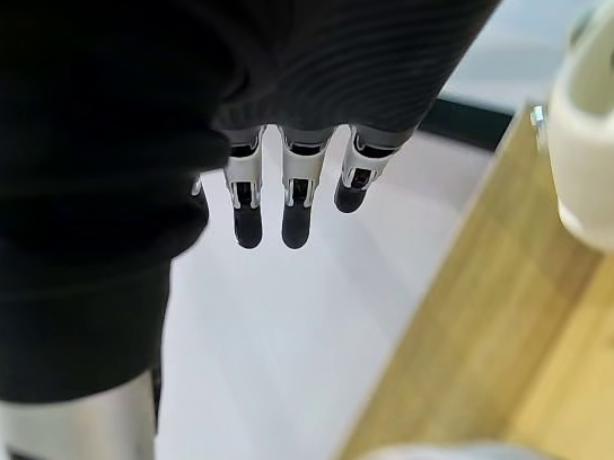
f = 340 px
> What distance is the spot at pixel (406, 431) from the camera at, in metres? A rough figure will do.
0.20
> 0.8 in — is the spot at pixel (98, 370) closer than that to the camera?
no
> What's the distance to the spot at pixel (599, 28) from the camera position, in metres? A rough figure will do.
0.13
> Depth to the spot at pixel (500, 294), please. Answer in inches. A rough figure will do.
8
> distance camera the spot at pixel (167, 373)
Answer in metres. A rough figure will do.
0.32
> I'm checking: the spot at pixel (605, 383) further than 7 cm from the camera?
yes
